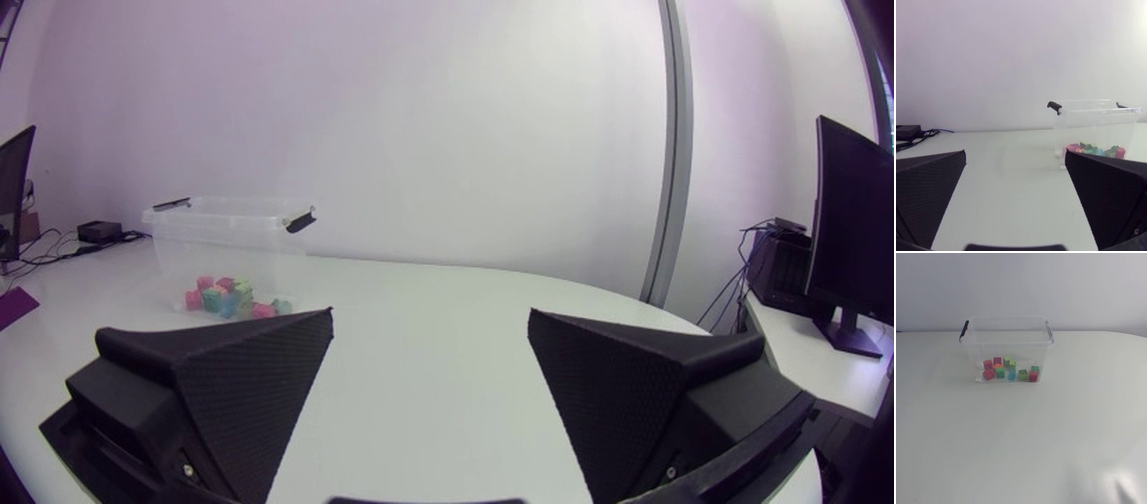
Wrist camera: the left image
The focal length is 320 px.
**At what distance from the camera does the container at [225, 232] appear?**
Roughly 36.0 cm from the viewpoint.

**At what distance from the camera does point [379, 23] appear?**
Roughly 66.5 cm from the viewpoint.

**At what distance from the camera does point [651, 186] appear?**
Roughly 79.2 cm from the viewpoint.

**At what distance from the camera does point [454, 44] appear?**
Roughly 68.9 cm from the viewpoint.

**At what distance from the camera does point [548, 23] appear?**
Roughly 67.4 cm from the viewpoint.

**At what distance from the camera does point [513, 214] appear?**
Roughly 80.3 cm from the viewpoint.

